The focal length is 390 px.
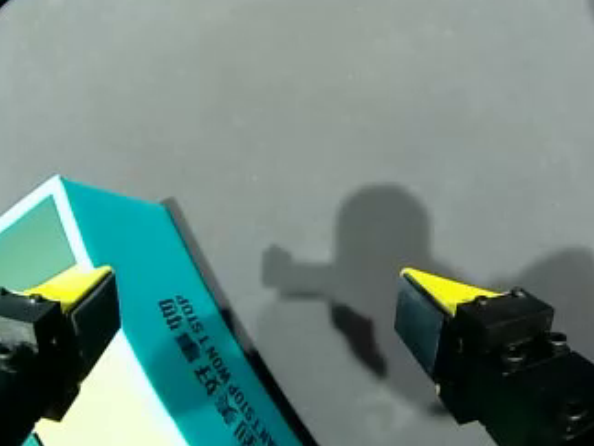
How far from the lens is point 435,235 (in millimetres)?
296

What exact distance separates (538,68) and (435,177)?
0.149m

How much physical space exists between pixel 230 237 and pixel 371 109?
0.156 m

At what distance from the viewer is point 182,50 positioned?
0.329m

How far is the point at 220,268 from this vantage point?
314 millimetres

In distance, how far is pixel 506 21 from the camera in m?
0.293

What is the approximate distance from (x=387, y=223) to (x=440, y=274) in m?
0.060

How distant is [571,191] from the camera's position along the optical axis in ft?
0.922

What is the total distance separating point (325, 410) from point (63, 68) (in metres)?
0.426

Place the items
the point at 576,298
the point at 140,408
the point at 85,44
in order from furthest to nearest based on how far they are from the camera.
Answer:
the point at 85,44 → the point at 140,408 → the point at 576,298

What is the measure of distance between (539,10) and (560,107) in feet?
0.342

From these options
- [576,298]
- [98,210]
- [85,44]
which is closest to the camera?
[98,210]

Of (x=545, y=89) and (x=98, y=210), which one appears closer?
(x=98, y=210)

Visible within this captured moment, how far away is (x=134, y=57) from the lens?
335mm

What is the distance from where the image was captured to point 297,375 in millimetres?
302

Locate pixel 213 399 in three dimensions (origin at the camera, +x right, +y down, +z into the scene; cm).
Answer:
(-4.8, 11.1, 21.9)

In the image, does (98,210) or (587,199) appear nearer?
(98,210)

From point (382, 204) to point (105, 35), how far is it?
0.328 metres

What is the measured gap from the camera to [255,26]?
0.322m

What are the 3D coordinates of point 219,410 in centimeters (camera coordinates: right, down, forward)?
(-4.5, 11.7, 21.6)

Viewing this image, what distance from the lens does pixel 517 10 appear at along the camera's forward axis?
0.957 feet

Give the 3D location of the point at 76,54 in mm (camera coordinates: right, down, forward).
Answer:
(-243, -173, 345)

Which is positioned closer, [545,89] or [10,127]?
[545,89]
